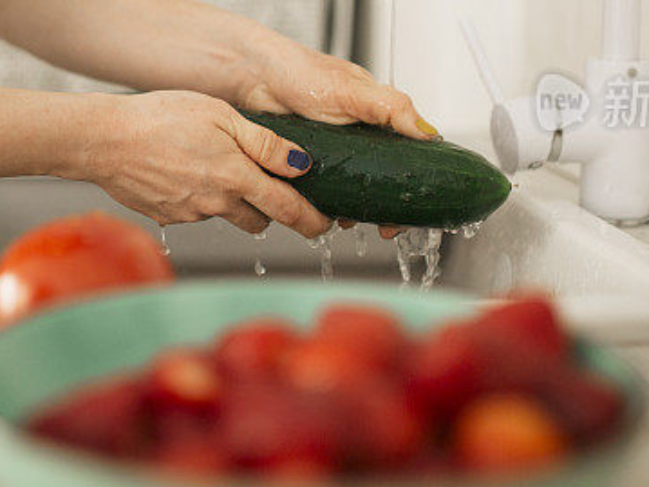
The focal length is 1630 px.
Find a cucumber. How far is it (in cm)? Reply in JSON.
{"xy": [389, 174], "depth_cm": 95.8}
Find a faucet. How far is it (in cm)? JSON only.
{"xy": [617, 57], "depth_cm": 97.3}
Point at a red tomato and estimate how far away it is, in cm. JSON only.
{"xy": [73, 265], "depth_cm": 67.0}
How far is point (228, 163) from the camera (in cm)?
92.6
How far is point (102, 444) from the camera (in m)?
0.555
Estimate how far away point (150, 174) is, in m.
0.919
